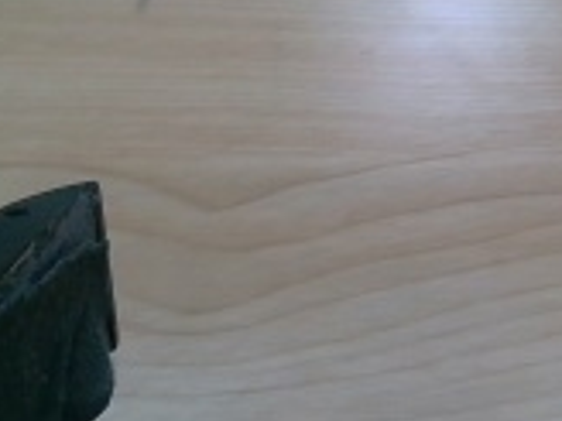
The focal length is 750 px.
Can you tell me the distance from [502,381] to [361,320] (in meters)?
0.028

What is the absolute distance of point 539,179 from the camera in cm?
16.2

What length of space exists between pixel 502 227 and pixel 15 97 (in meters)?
0.112

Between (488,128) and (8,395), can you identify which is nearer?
(8,395)

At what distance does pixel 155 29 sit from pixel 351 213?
75 mm

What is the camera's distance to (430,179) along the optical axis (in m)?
0.162

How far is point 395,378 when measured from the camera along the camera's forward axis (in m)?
0.133

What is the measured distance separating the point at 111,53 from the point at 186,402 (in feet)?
0.306

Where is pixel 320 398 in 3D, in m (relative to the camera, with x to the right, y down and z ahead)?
(0.007, 0.033, 0.131)

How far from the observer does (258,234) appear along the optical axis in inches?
6.03

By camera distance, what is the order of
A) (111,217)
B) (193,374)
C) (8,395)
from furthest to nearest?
(111,217) > (193,374) > (8,395)

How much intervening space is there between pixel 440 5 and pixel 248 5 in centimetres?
5.2

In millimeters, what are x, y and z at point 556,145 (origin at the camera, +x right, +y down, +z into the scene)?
(65, -15, 169)

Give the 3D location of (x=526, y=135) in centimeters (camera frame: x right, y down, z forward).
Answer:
(5.8, -1.8, 17.1)

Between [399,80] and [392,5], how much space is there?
30 millimetres

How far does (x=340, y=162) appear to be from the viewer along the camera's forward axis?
165 mm

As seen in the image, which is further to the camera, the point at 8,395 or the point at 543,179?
the point at 543,179

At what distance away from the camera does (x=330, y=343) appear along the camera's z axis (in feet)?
0.452

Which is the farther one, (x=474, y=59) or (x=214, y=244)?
(x=474, y=59)

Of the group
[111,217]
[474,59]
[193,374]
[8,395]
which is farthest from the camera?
[474,59]

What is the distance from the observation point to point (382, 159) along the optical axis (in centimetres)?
16.6

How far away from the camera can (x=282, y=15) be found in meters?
0.197

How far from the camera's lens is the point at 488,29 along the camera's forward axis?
0.195 m
